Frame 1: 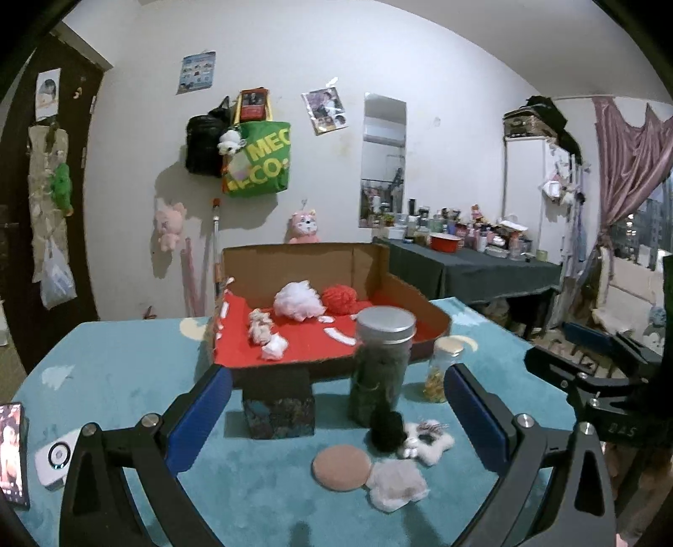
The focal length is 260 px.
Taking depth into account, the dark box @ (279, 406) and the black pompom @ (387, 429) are 11 centimetres apart.
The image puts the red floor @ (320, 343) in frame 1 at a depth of 42 centimetres.
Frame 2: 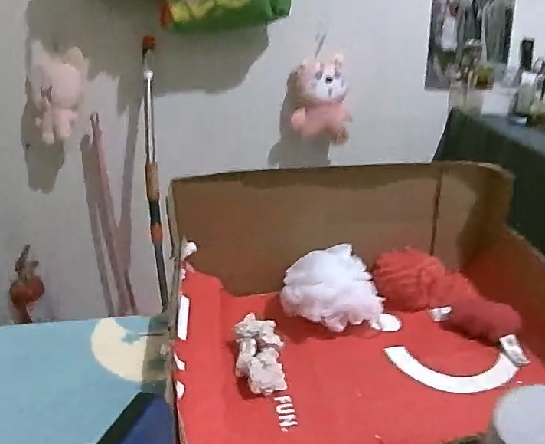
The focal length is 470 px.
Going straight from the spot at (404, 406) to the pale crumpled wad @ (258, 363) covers 12 centimetres.
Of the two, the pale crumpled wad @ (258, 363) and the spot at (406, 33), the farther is the spot at (406, 33).
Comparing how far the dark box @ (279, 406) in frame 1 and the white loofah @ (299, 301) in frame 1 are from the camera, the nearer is the dark box.
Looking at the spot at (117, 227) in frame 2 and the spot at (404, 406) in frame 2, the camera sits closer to the spot at (404, 406) in frame 2.
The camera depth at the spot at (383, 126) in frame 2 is 140 centimetres.
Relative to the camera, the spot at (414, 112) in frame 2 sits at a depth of 139 centimetres.
